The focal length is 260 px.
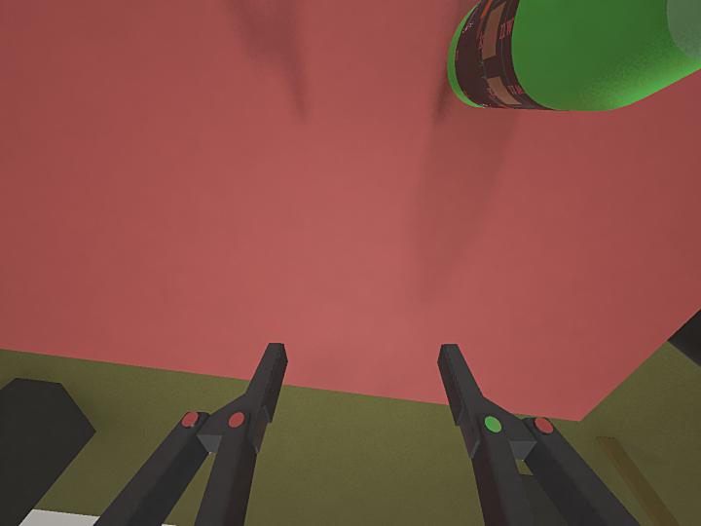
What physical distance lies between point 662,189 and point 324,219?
222 millimetres

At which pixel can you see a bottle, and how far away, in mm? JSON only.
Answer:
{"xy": [572, 52], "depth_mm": 64}

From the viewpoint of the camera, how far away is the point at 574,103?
0.075 m

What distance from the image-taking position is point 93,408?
5.980ft

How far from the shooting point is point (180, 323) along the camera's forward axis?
25.9cm

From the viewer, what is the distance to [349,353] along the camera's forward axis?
0.877 feet

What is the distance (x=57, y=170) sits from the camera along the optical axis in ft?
0.610

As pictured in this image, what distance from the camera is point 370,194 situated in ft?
0.598

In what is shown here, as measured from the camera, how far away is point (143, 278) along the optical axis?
0.231 m

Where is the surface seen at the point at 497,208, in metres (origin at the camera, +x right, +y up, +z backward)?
(0.101, 0.037, -0.183)

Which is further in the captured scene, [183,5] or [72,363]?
[72,363]

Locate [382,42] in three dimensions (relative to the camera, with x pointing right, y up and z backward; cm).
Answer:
(1.7, 11.7, -14.0)

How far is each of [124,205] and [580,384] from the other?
44.6cm

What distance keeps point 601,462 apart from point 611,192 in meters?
2.681

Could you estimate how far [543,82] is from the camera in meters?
0.074

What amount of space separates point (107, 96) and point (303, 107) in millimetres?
120

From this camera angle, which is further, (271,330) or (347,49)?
(271,330)

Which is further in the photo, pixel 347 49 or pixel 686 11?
pixel 347 49
